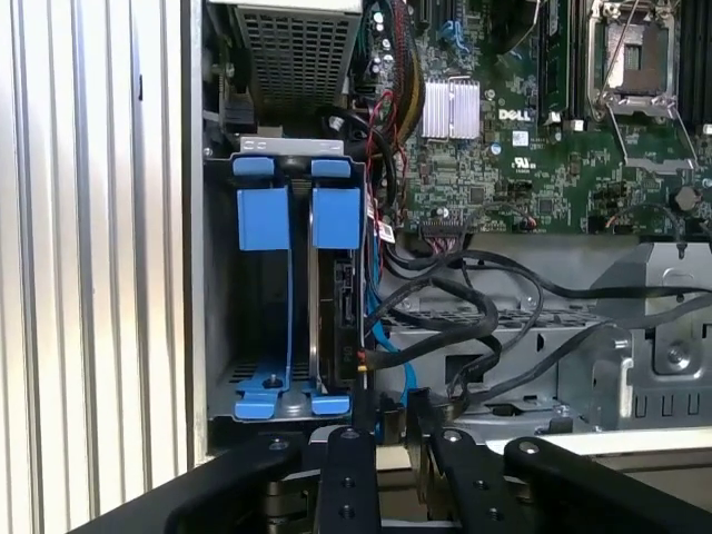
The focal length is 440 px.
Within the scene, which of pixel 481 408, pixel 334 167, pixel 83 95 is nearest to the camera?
pixel 334 167

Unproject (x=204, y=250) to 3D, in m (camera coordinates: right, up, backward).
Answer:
(-0.060, 0.009, -0.175)

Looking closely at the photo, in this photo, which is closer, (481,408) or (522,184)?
(481,408)

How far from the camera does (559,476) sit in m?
0.10

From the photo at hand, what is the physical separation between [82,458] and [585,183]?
1.450 feet

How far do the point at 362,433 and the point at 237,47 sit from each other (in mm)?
186

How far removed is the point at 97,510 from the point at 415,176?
344 mm

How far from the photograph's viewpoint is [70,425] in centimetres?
31.9

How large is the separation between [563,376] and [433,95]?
0.22 meters

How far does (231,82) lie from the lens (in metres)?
0.21

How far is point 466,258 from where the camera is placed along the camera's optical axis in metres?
0.34

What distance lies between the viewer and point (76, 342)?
318 millimetres

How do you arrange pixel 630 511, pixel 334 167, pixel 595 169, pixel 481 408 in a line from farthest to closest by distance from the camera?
pixel 595 169 → pixel 481 408 → pixel 334 167 → pixel 630 511

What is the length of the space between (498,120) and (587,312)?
0.527 ft

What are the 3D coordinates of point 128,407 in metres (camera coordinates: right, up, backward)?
(-0.168, -0.100, -0.325)

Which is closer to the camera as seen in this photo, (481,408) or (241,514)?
(241,514)

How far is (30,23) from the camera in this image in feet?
1.01

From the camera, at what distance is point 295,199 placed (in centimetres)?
20.9

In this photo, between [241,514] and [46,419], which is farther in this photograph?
[46,419]

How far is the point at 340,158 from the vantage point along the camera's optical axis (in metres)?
0.19

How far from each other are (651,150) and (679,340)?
0.17 meters

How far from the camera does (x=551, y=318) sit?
309 mm

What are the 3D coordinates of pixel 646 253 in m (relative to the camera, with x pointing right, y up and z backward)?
(0.187, 0.013, -0.280)
